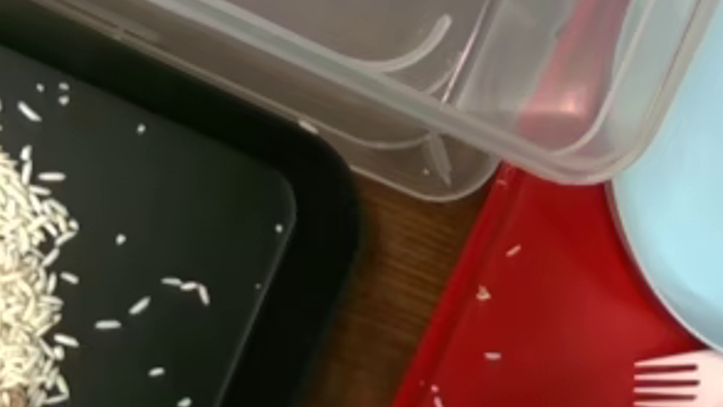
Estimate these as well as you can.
Please compare the fork located at (684, 378) and the black tray located at (213, 277) and say which is nearer to the camera.
The black tray.
How far is the surface at (18, 201) from me, looking through this camera? A rough figure will do.
234 millimeters.
What's the camera's distance to the surface at (30, 208)? A rough figure will do.
235 millimeters.
